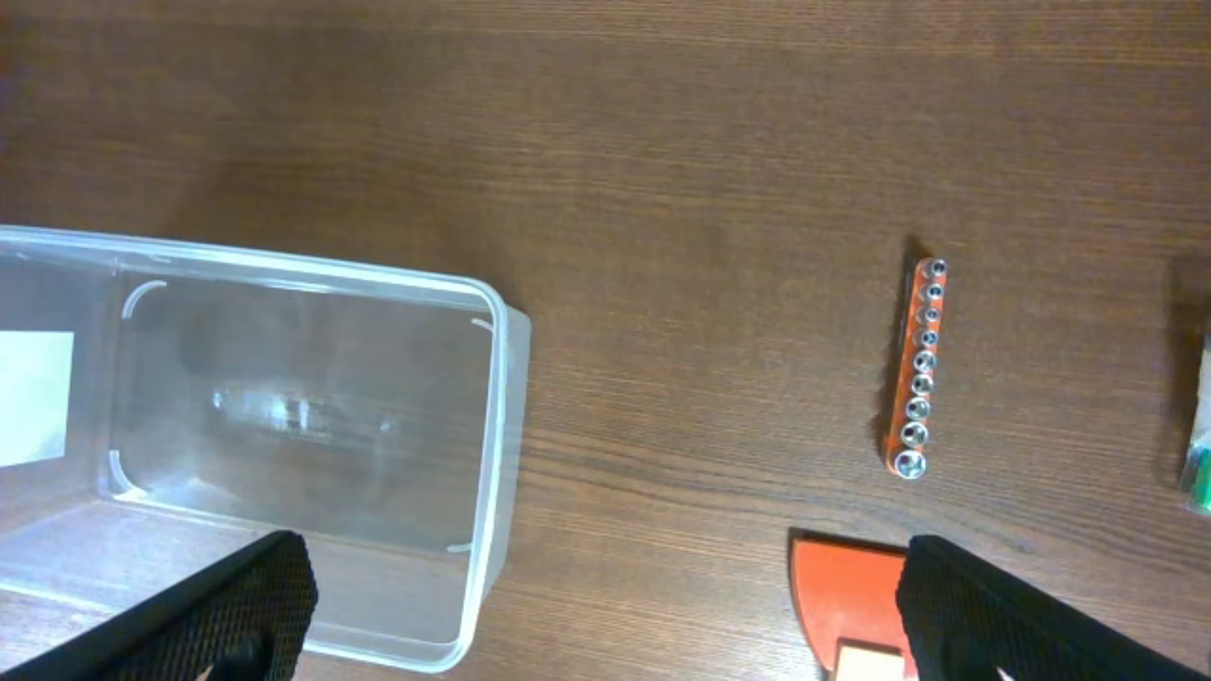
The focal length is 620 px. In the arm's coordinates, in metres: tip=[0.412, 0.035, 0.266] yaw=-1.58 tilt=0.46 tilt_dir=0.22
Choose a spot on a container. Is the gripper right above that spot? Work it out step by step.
Container: at (250, 390)
Where the gripper would land: (653, 403)
Gap right in the picture ≈ -0.265 m
Gap up in the picture ≈ 0.004 m
Picture right, in the arm's axes = (cos(yaw), sin(yaw)) = (cos(-1.58), sin(-1.58)) = (-0.009, -1.000)
Picture up, in the arm's axes = (-sin(yaw), cos(yaw)) = (1.000, -0.009)
Move = gap right × picture right + gap up × picture up = -0.265 × (-0.009, -1.000) + 0.004 × (1.000, -0.009) = (0.006, 0.265) m
New position = tip + move = (0.412, 0.035) + (0.006, 0.265) = (0.418, 0.300) m
Distance to move = √(0.006² + 0.265²) = 0.265 m
Lined up (within 0.02 m)? 0.265 ≥ 0.02, so no
